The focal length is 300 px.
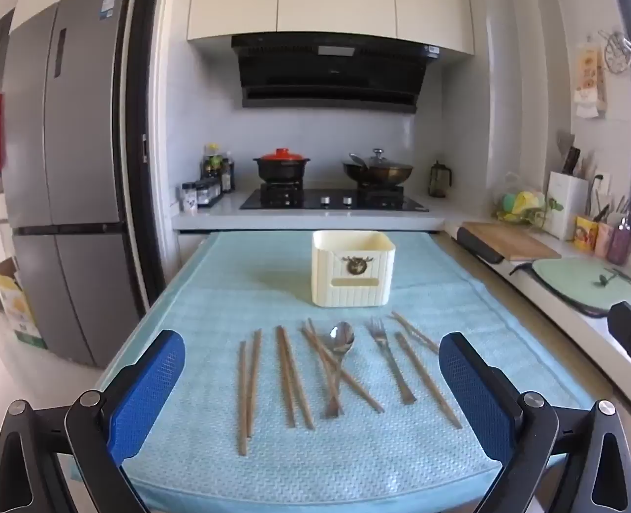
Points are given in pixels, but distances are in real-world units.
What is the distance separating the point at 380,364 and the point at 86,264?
1210mm

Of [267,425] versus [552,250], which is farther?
[552,250]

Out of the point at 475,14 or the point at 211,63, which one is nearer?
the point at 475,14

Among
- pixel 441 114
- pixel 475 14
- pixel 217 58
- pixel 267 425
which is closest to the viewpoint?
pixel 267 425

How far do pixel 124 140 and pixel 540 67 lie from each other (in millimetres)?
1619

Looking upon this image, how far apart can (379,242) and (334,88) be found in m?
0.994

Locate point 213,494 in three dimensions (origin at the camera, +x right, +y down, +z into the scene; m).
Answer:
(-0.107, 0.256, 0.238)

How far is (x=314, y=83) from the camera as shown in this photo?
1.265m

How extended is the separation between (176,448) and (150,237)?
86.1 cm

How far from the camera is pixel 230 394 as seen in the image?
1.267 feet

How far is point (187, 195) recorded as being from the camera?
3.455 feet

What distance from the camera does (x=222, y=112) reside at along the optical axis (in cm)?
140.7

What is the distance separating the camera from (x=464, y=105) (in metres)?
1.195

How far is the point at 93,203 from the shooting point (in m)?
0.927

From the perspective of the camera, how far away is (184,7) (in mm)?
827

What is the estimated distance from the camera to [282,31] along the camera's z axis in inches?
37.91

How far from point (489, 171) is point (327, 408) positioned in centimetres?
115.8

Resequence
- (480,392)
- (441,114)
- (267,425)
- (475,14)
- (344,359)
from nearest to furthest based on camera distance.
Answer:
(480,392)
(267,425)
(344,359)
(475,14)
(441,114)

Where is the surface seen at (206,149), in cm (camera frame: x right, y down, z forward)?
(-54.5, -53.1, 138.7)

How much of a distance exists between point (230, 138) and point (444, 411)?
1516 millimetres

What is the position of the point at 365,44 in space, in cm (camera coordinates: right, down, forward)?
(20.8, -86.1, 100.7)

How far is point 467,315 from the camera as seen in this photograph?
0.576 m

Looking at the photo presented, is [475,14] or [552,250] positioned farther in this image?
[475,14]
